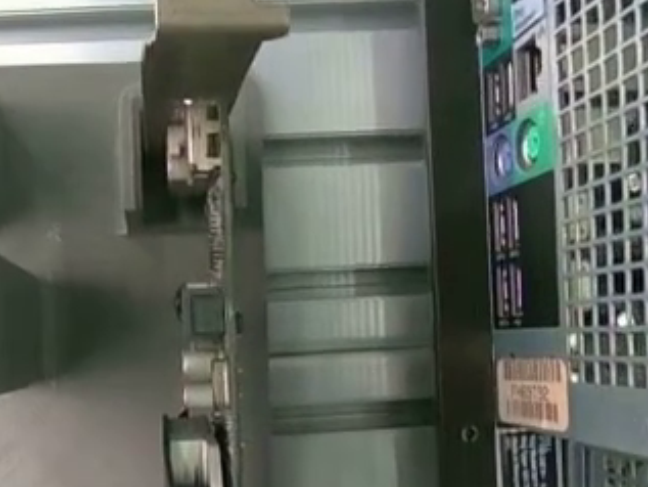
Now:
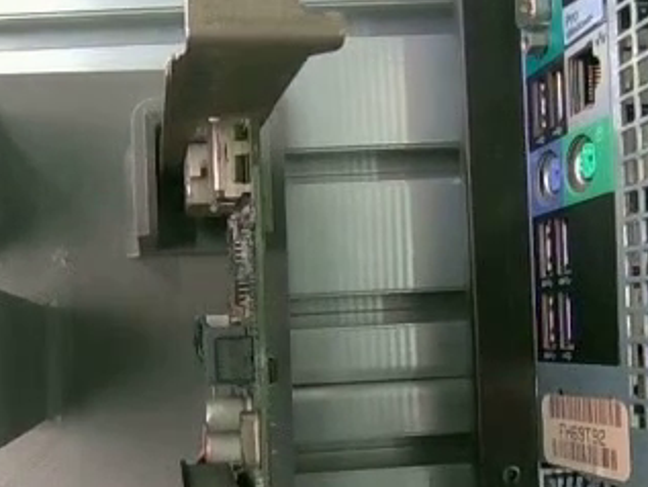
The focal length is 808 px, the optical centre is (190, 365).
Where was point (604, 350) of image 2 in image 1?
[547, 314]
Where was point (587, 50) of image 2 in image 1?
[531, 42]
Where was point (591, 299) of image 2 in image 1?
[537, 269]
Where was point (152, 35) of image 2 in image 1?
[140, 31]
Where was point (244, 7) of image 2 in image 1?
[204, 0]
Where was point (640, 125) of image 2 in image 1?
[574, 109]
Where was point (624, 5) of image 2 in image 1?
[560, 1]
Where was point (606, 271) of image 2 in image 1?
[548, 242]
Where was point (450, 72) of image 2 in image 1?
[416, 64]
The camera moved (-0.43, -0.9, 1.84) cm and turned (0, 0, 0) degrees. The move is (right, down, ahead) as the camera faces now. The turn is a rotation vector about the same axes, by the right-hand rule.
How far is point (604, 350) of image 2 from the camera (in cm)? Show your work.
In image 1: (547, 314)
Lens distortion: small
Without the rotation = (547, 314) rotated by (0, 0, 0) degrees = (547, 314)
Parallax in x = 547 - 604 = -57 px
Pixels from centre = 547 - 190 = 357 px
Depth = (focal length * move right - pixels from centre * move ahead) / parallax = (808 * (-0.43) - 357 * 1.84) / (-57) = (-347.44 - 656.88) / (-57) = -1004.32 / (-57) = 17.6 cm
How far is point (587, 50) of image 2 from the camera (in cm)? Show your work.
In image 1: (531, 42)
Lens distortion: small
Without the rotation = (531, 42) rotated by (0, 0, 0) degrees = (531, 42)
Parallax in x = 531 - 587 = -56 px
Pixels from centre = 531 - 190 = 341 px
Depth = (focal length * move right - pixels from centre * move ahead) / parallax = (808 * (-0.43) - 341 * 1.84) / (-56) = (-347.44 - 627.44) / (-56) = -974.88 / (-56) = 17.4 cm
